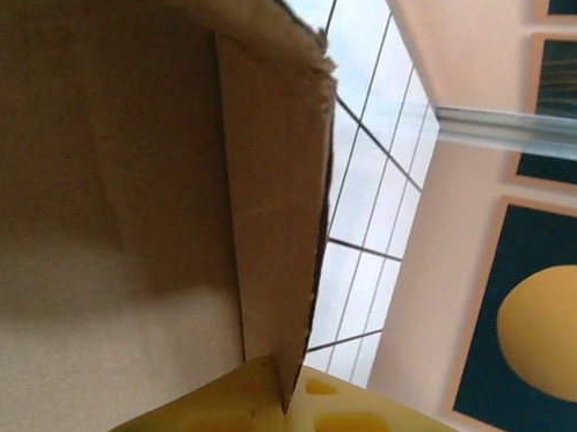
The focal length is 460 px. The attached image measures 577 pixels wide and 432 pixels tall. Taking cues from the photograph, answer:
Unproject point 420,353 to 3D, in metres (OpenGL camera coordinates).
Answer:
(0.191, -0.201, -0.670)

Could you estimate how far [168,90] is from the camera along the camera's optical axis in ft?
0.586

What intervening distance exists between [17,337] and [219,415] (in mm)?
116

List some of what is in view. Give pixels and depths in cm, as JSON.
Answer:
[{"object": "broad panel", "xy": [55, 228], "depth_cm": 15.5}]

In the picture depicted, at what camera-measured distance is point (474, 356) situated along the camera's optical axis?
25.62 inches

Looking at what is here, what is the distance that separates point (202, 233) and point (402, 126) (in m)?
0.344

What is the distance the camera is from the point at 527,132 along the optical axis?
2.128ft

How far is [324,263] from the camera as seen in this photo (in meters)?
0.393

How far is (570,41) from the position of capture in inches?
17.27

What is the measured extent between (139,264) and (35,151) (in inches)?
2.59

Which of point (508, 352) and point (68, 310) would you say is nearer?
point (68, 310)

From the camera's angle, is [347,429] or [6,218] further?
[6,218]

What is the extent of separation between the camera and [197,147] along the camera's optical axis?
0.647 feet

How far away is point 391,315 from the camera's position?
65.6 centimetres

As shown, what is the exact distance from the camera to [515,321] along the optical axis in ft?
2.097

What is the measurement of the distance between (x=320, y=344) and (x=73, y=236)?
12.25 inches

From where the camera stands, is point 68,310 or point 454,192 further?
point 454,192

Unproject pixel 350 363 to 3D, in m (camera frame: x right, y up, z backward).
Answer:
(0.073, -0.174, -0.542)
